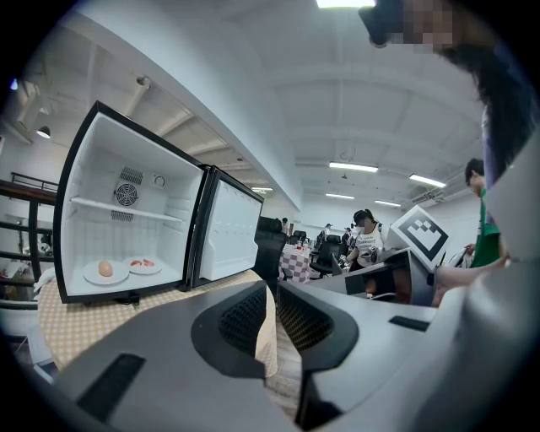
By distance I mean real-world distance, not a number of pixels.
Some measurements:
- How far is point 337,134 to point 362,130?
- 0.60 meters
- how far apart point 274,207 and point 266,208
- 0.35 meters
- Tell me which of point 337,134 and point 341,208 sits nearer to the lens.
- point 337,134
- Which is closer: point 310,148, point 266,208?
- point 310,148
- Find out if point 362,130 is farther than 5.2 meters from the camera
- no
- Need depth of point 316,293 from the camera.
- 0.08 meters
